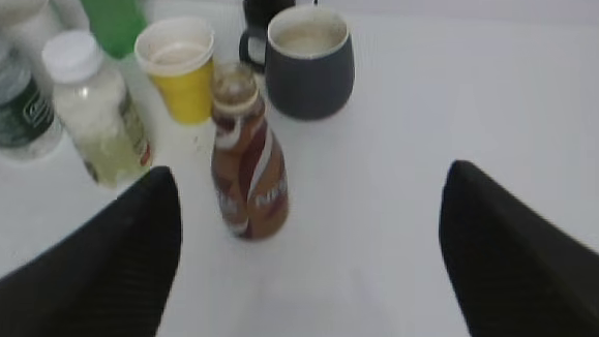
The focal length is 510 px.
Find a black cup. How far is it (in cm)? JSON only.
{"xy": [309, 59], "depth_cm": 43.9}
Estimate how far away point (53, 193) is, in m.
0.448
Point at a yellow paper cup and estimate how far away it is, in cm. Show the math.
Position in the image: (174, 50)
Edge pixels: (174, 19), (174, 119)
Apparent span = 119 − 19 = 100 px
Actual span ≈ 9.6 cm
Distance from the camera = focal length × actual span ÷ apparent span = 510 × 9.6 ÷ 100 = 49.0 cm
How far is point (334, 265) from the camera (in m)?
0.396
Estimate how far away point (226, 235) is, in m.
0.416
